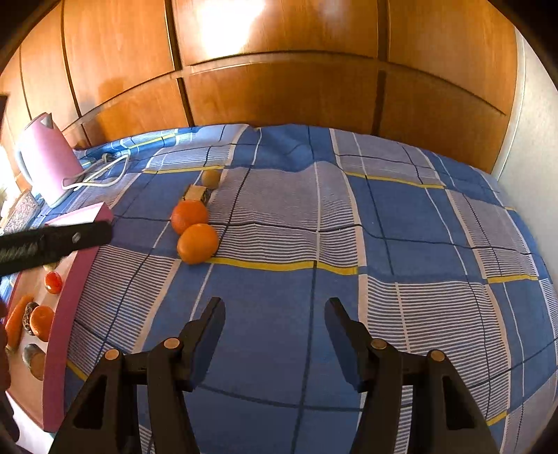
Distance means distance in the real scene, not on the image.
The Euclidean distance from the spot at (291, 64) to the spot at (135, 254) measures 39 centimetres.
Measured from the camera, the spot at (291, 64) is 28 centimetres away.
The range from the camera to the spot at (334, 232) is 20 centimetres.
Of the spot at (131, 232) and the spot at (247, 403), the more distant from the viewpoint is the spot at (131, 232).
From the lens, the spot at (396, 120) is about 32 centimetres away.
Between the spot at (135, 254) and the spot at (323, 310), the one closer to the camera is the spot at (323, 310).
